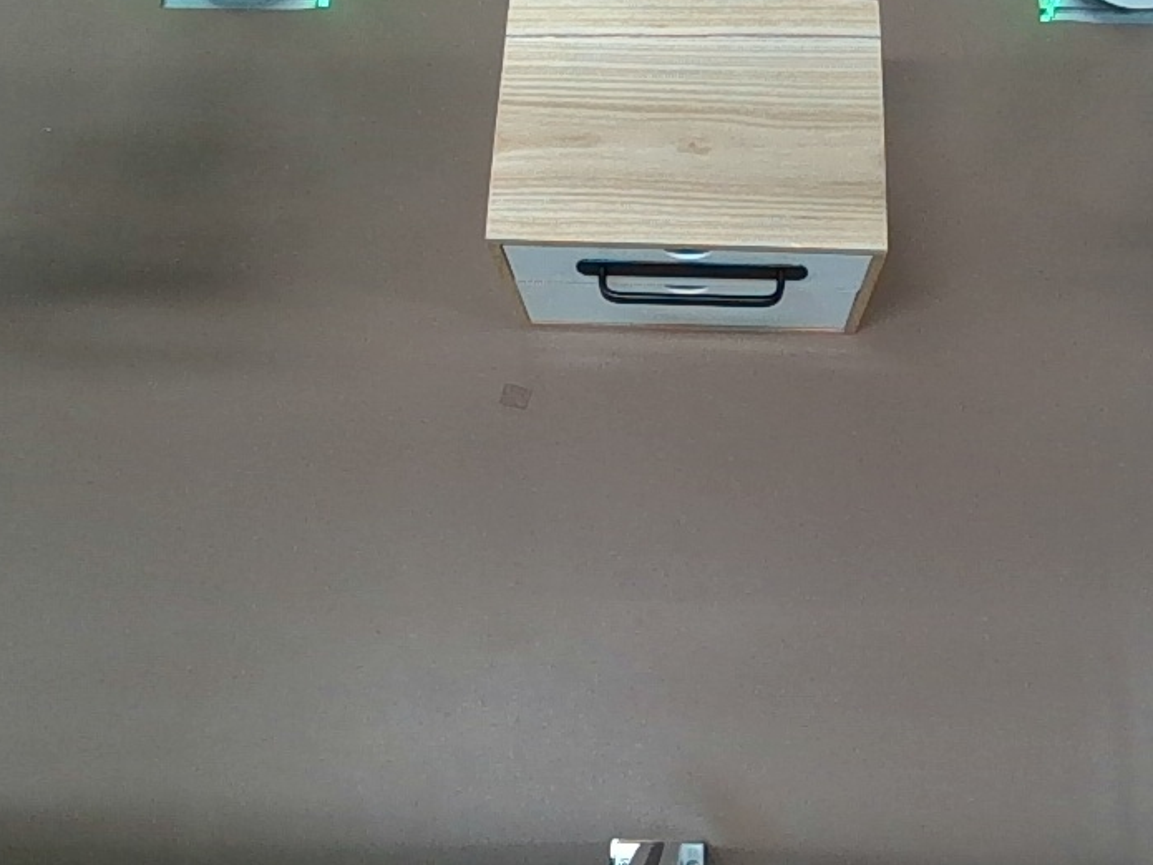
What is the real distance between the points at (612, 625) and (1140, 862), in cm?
51.7
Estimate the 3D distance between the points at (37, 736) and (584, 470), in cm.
56.1
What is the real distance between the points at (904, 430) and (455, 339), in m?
0.474
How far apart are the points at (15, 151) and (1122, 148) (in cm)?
122.7
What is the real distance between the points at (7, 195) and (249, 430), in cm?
40.2
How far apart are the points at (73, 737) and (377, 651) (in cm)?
28.6
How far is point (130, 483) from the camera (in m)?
1.081
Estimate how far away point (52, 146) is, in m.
1.211
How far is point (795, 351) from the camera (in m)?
1.126
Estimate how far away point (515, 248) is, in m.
0.960
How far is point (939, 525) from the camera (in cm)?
106.7
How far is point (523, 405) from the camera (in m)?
1.112
